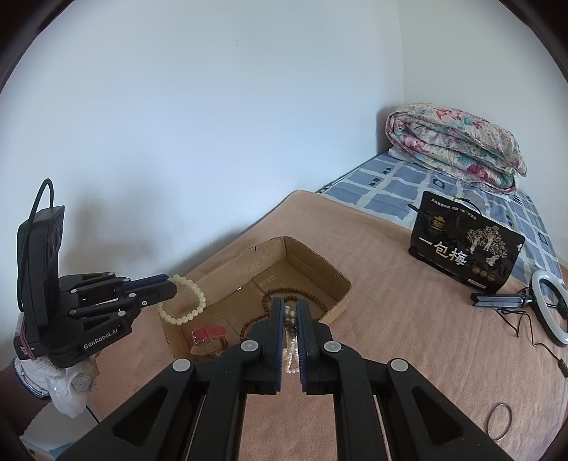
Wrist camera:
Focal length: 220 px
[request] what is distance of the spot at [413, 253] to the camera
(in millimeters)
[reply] Around 416 mm.
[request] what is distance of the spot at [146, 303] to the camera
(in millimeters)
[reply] Around 164 mm.
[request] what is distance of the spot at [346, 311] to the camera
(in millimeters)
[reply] Around 339 mm.
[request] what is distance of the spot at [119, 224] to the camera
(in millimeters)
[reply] Around 299 mm.
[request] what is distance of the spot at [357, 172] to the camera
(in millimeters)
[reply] Around 804 mm.
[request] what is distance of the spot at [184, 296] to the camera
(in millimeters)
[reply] Around 310 mm.
